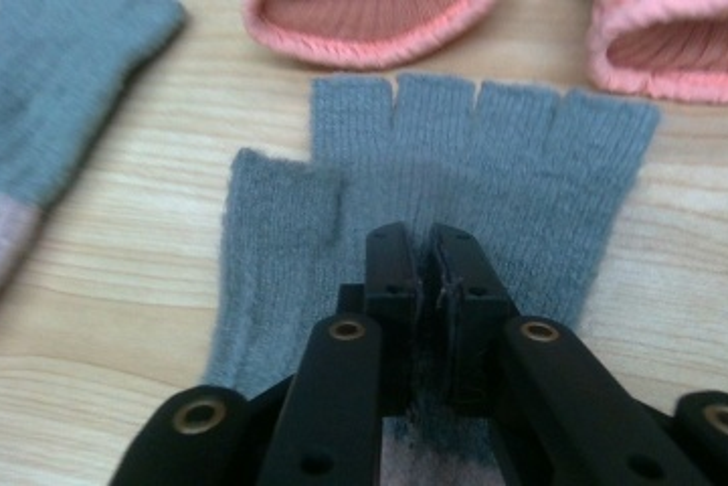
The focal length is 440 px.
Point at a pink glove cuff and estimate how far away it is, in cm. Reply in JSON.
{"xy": [334, 33], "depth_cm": 15.1}
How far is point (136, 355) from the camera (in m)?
0.130
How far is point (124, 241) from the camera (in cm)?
14.6
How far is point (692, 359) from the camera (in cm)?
11.5
